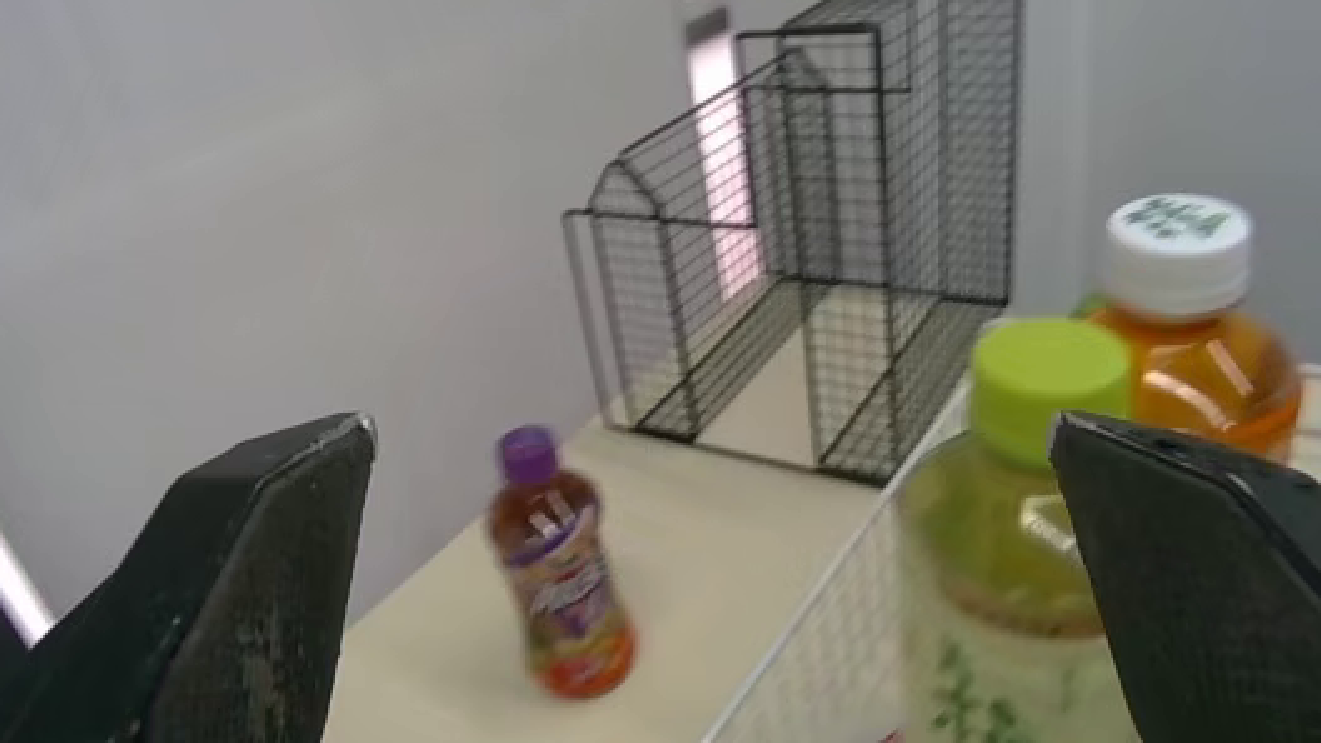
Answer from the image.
Which is the smaller object in reality, the orange bottle or the white cap seen at (1179, 246)?
a: the white cap
b: the orange bottle
a
Moving the white cap seen at (1179, 246) horizontally to reach the orange bottle: right or left?
a: left
b: right
a
Camera-relative depth: does the white cap seen at (1179, 246) move closer or farther to get to the orange bottle?
a: closer
b: farther
b
From the white cap seen at (1179, 246), which vertical direction in the image leads to the orange bottle? Select up or down.
a: up
b: down
b
